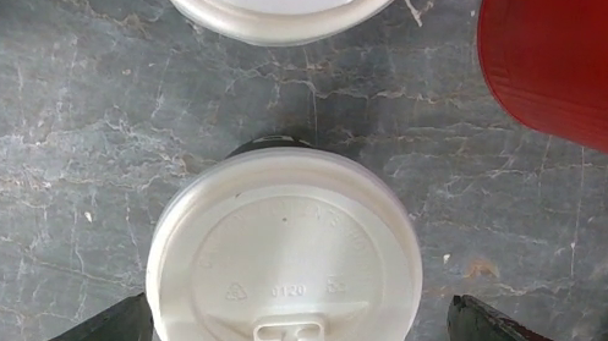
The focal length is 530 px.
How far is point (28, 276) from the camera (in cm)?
27.8
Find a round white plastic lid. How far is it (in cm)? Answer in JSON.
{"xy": [283, 273], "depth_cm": 16.0}
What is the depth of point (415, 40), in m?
0.25
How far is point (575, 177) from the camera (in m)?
0.28
